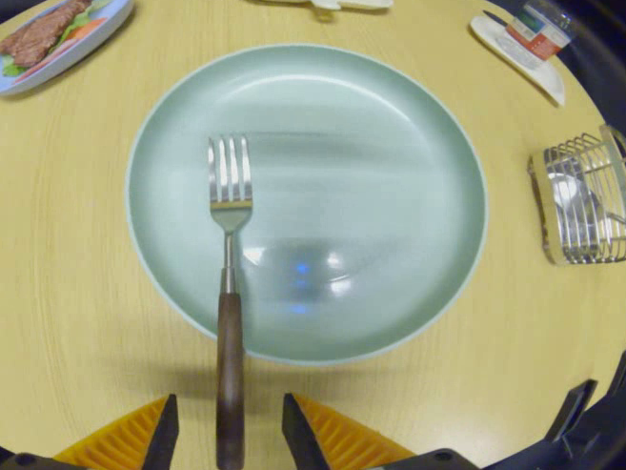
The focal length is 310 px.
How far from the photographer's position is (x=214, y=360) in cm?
15.5

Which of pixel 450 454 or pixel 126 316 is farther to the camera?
pixel 126 316

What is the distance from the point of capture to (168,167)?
0.522ft

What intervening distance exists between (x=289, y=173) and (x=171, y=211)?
72mm

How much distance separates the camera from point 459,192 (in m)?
0.183

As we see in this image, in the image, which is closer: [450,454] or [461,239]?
[450,454]

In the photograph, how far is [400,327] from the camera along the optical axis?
0.157 meters

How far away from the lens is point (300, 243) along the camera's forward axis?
0.559 feet

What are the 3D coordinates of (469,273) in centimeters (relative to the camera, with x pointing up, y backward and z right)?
(-2.2, -16.4, 9.4)

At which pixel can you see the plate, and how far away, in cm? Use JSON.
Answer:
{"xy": [381, 108], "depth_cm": 19.1}

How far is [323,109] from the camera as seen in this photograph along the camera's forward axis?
18.6 centimetres

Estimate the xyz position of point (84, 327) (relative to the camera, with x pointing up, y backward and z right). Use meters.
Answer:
(-0.065, -0.145, -0.141)

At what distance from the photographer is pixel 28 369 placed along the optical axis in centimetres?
12.8

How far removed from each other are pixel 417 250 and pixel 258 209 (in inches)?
3.85

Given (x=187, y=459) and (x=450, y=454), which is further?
(x=187, y=459)

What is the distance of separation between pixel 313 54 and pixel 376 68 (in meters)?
0.044

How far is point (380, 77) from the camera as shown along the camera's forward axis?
0.599 ft

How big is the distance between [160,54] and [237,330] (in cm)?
24.7
